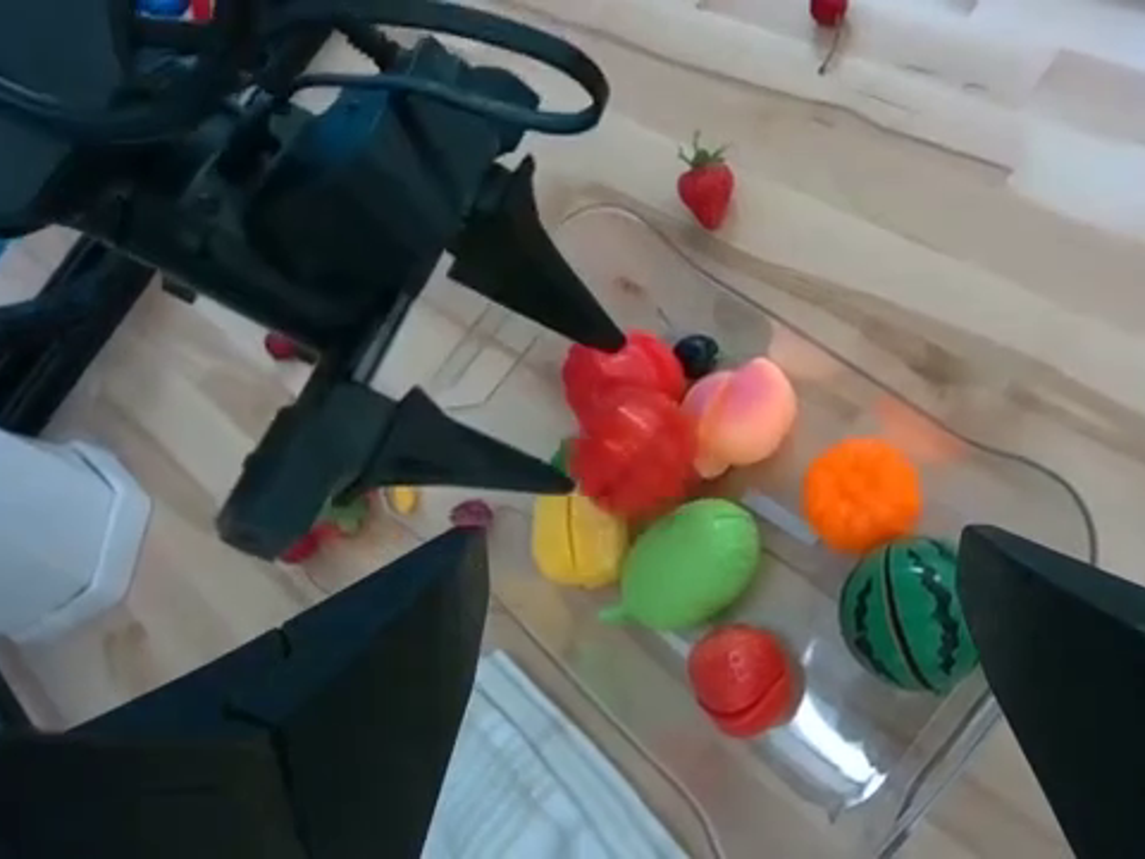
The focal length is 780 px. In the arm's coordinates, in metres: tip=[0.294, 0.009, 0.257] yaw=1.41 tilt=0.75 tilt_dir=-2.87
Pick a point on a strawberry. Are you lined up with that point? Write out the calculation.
Strawberry: pixel (704, 187)
Spot straight below the gripper: (902, 635)
Error right in the picture ≈ -0.087 m
Error up in the picture ≈ 0.240 m
Picture right, in the arm's axes = (cos(yaw), sin(yaw)) = (cos(1.41), sin(1.41)) = (0.160, 0.987)
Picture up, in the arm's axes = (-sin(yaw), cos(yaw)) = (-0.987, 0.160)
Move = error right · picture right + error up · picture up = -0.087 · (0.160, 0.987) + 0.240 · (-0.987, 0.160) = (-0.251, -0.047) m
New position = tip + move = (0.294, 0.009) + (-0.251, -0.047) = (0.043, -0.038) m
Distance to move = √((-0.251)² + (-0.047)²) = 0.255 m
Lined up (within 0.02 m)? 0.255 ≥ 0.02, so no
